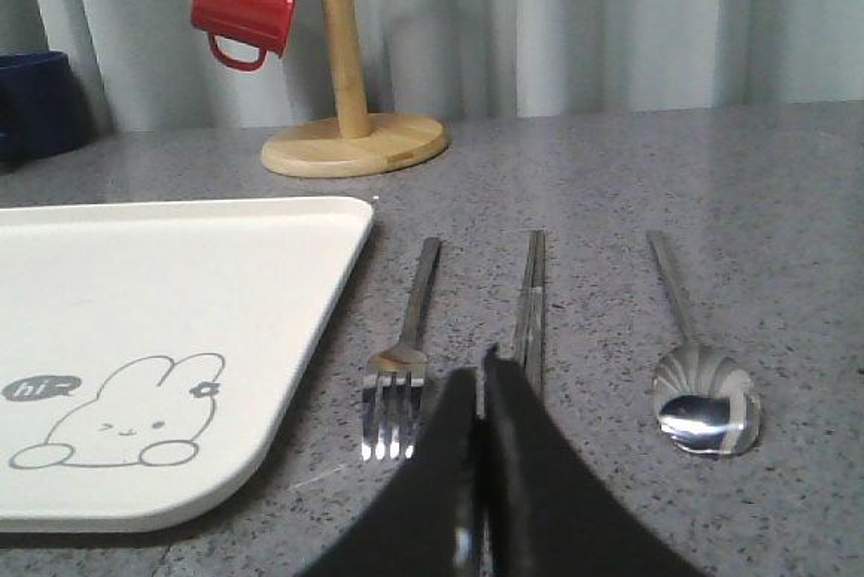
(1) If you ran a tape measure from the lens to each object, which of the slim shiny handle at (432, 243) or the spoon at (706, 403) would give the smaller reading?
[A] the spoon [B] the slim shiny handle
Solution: A
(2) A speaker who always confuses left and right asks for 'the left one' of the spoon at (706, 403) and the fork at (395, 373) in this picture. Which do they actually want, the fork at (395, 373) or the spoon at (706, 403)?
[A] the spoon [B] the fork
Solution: A
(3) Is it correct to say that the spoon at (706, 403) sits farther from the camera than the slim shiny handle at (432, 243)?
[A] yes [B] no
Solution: B
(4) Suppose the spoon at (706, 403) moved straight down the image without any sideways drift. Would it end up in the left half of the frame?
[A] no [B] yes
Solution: A
